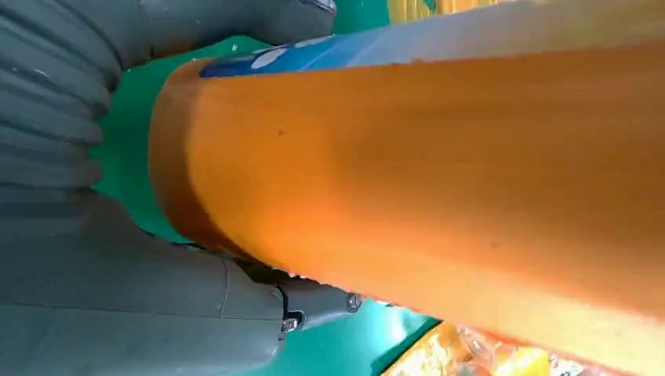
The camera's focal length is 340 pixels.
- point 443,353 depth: 38 cm
